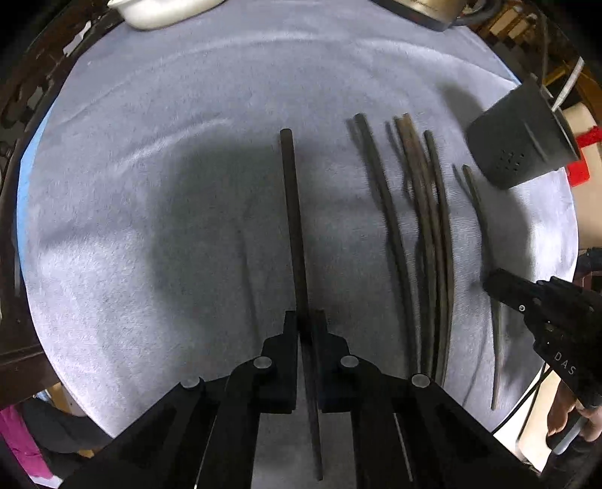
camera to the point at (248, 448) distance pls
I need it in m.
0.04

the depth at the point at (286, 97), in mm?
118

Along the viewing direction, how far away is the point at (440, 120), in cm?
13

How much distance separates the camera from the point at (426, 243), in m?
0.12

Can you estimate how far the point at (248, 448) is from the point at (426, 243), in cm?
13

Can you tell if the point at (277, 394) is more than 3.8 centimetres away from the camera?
Yes.

